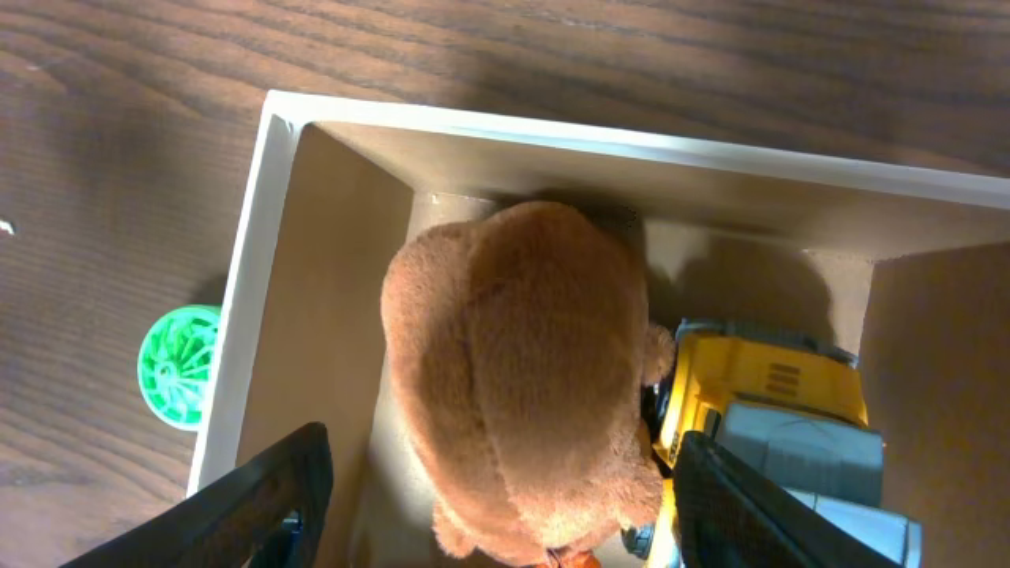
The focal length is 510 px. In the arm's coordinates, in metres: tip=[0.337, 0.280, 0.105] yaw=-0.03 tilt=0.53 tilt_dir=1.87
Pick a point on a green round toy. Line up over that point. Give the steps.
Green round toy: at (177, 347)
Where the gripper would land: (521, 435)
Gap right in the image ≈ -0.151 m
Gap up in the image ≈ 0.014 m
Image right, in the arm's axes = (cos(yaw), sin(yaw)) = (cos(-0.03), sin(-0.03)) = (1.000, -0.030)
Image up, in the arm's axes = (-sin(yaw), cos(yaw)) = (0.030, 1.000)
Move = gap right * image right + gap up * image up = -0.151 * (1.000, -0.030) + 0.014 * (0.030, 1.000) = (-0.151, 0.019) m
Target = tip + move = (0.337, 0.280) + (-0.151, 0.019) = (0.186, 0.299) m
Length of the move = sqrt((-0.151)^2 + 0.019^2) = 0.152 m
Lined up to begin with (within 0.02 m)? 0.152 >= 0.02, so no
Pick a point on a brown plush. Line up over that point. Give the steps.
Brown plush: at (527, 349)
Where the gripper would land: (521, 435)
Gap right in the image ≈ 0.001 m
Gap up in the image ≈ 0.020 m
Image right, in the arm's axes = (cos(yaw), sin(yaw)) = (cos(-0.03), sin(-0.03)) = (1.000, -0.030)
Image up, in the arm's axes = (-sin(yaw), cos(yaw)) = (0.030, 1.000)
Move = gap right * image right + gap up * image up = 0.001 * (1.000, -0.030) + 0.020 * (0.030, 1.000) = (0.002, 0.020) m
Target = tip + move = (0.337, 0.280) + (0.002, 0.020) = (0.339, 0.300) m
Length of the move = sqrt(0.002^2 + 0.020^2) = 0.02010 m
Lined up to begin with (within 0.02 m)? 0.02010 >= 0.02, so no
